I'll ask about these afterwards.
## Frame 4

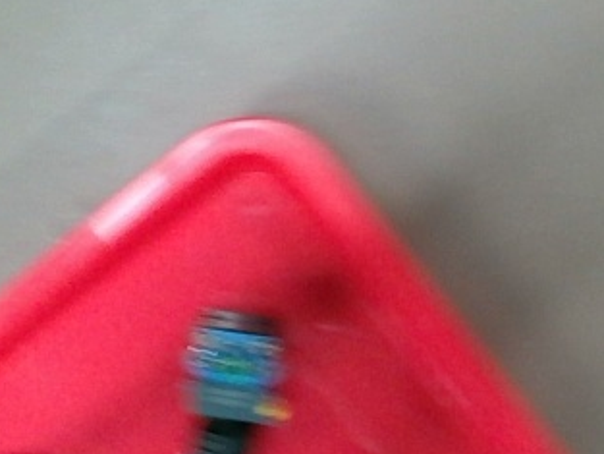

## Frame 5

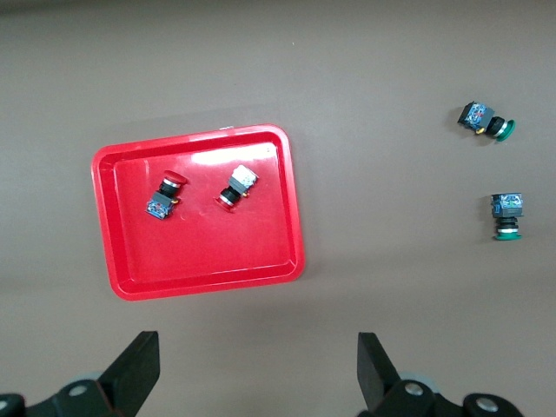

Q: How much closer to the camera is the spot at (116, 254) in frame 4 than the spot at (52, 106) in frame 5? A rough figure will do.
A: 258 mm
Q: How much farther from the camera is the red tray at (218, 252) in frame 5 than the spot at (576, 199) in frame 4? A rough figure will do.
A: 256 mm
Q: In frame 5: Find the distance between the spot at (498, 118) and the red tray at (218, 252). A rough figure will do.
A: 511 mm
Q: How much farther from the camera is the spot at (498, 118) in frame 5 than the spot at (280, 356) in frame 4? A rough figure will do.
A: 204 mm
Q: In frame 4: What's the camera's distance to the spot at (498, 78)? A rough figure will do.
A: 319 mm
